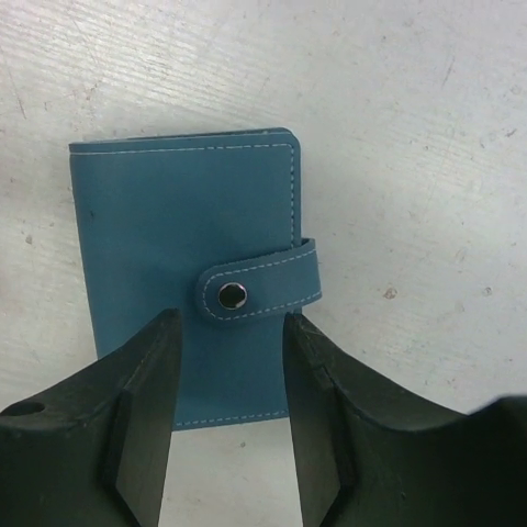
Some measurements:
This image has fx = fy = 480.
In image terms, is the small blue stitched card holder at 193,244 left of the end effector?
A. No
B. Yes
B
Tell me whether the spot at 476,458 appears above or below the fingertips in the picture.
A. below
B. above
A
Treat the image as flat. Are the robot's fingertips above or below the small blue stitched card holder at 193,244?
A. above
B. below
B
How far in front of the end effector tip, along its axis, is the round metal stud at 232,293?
0.5 inches.
